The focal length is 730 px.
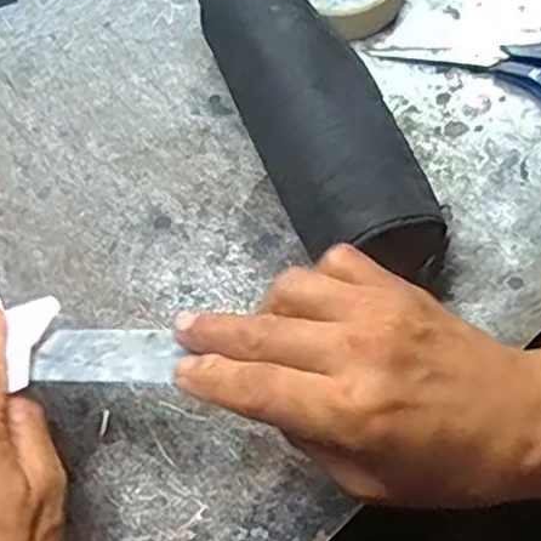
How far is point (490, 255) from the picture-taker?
397 millimetres

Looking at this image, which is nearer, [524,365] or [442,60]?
[524,365]

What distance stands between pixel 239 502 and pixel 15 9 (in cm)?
39.0

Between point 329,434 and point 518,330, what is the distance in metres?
0.161

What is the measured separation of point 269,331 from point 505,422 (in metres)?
0.094

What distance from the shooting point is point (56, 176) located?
460 mm

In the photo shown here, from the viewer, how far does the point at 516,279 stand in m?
0.386

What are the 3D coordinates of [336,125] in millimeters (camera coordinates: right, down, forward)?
(34, -75, 375)

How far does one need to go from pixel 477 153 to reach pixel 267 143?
5.03 inches

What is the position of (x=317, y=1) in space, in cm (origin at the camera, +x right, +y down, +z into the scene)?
(3.4, -19.4, 52.1)

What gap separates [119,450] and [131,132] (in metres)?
0.203

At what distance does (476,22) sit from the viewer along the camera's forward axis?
478 millimetres

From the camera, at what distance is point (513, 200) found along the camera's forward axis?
41.1 centimetres

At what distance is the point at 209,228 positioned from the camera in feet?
1.418

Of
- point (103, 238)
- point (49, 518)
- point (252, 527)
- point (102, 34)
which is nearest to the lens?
point (49, 518)

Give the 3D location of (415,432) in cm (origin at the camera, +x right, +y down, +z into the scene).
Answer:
(5.1, 5.7, 25.4)

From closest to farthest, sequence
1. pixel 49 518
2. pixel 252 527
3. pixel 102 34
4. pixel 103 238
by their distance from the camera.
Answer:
1. pixel 49 518
2. pixel 252 527
3. pixel 103 238
4. pixel 102 34

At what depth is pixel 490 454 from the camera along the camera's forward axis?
26.0 centimetres

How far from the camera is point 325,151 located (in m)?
0.370

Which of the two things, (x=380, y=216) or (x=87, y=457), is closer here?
(x=380, y=216)

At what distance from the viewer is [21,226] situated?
0.446 metres

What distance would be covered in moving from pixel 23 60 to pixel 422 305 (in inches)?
14.16
